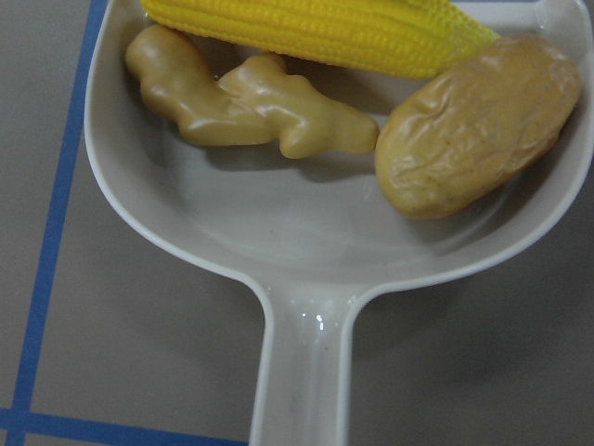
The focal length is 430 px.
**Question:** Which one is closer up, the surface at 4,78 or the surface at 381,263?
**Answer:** Of the two, the surface at 4,78 and the surface at 381,263, the one nearest the camera is the surface at 381,263.

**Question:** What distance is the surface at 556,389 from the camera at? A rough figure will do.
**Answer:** The surface at 556,389 is at a depth of 199 mm.

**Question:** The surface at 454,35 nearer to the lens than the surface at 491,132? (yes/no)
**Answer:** No.

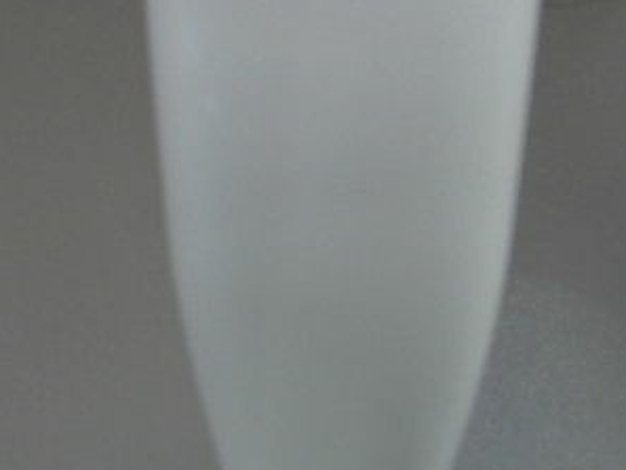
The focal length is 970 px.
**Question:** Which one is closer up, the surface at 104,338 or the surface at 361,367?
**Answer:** Of the two, the surface at 104,338 and the surface at 361,367, the one nearest the camera is the surface at 361,367.

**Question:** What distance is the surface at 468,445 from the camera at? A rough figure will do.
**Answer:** The surface at 468,445 is at a depth of 290 mm.

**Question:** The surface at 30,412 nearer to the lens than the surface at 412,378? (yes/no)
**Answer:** No.

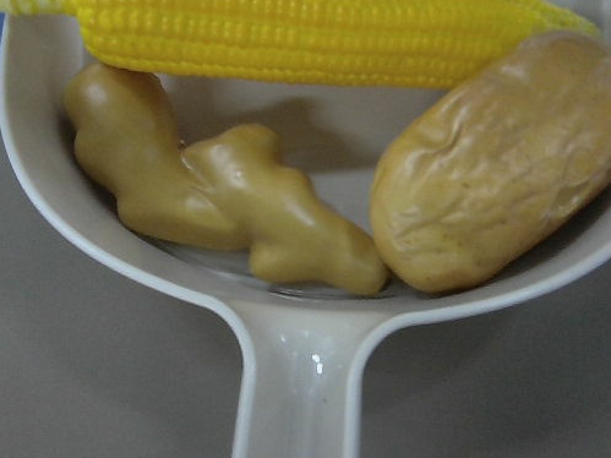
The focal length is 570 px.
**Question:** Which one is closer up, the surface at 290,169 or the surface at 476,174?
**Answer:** Of the two, the surface at 290,169 and the surface at 476,174, the one nearest the camera is the surface at 476,174.

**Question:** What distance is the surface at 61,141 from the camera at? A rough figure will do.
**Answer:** The surface at 61,141 is at a depth of 191 mm.

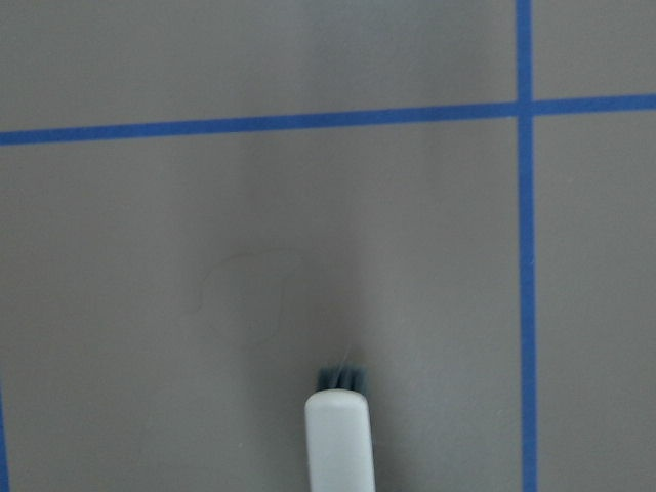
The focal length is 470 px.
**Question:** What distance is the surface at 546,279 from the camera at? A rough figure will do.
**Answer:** The surface at 546,279 is at a depth of 315 mm.

